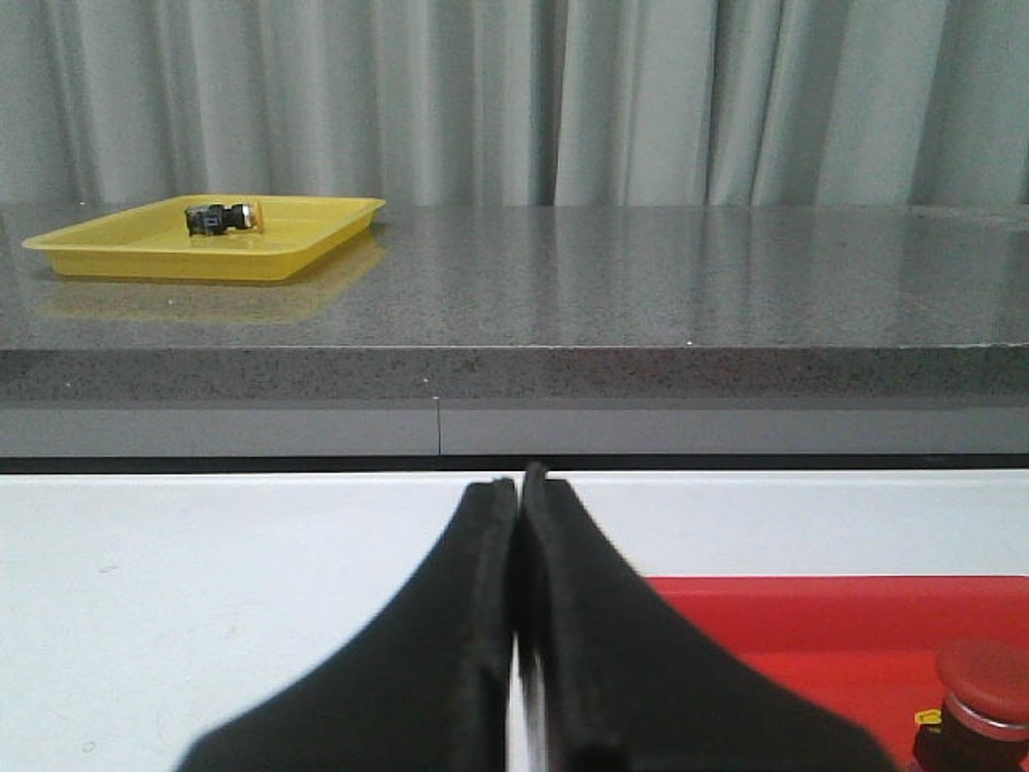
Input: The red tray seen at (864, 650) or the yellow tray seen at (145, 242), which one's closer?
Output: The red tray
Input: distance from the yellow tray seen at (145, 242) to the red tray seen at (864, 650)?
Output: Approx. 0.786 m
